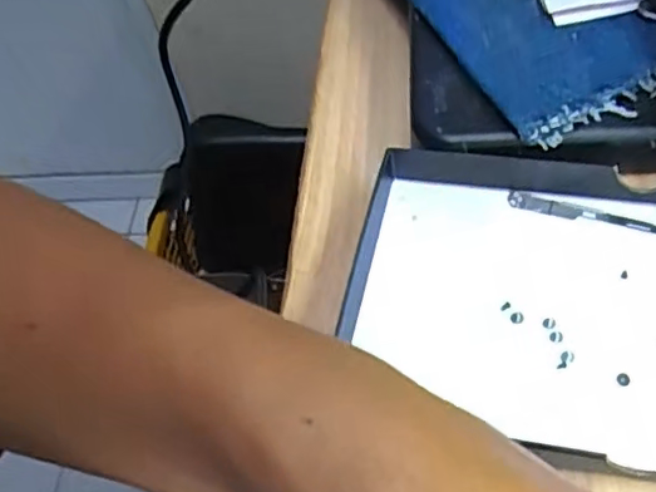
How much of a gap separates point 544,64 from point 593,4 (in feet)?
0.116

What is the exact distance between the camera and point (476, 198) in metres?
0.254

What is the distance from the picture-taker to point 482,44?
26.2cm

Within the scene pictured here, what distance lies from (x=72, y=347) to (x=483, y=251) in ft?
0.432

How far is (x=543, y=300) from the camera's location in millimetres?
223

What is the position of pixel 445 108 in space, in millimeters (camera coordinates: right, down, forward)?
(42, -48, 253)

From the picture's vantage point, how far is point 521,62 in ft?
0.835

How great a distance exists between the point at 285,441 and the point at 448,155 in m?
0.145

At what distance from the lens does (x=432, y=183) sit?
0.848 ft

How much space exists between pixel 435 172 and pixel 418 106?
0.94 inches

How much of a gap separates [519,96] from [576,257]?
59mm

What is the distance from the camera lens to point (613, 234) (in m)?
0.234

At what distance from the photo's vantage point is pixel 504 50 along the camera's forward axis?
0.260 m

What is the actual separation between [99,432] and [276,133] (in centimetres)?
74.5

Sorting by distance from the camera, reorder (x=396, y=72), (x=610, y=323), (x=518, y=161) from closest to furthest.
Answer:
(x=610, y=323) → (x=518, y=161) → (x=396, y=72)

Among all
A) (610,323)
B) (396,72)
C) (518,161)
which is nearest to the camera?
(610,323)

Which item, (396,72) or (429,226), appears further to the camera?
(396,72)

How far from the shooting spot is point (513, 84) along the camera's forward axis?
249mm

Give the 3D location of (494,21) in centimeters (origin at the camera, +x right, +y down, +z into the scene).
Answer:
(6.3, -8.2, 27.0)

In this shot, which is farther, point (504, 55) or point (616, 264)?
point (504, 55)

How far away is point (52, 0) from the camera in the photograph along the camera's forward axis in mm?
1049

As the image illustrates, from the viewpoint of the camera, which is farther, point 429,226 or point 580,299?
point 429,226

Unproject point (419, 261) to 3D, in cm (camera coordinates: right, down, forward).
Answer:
(3.1, 0.5, 23.9)
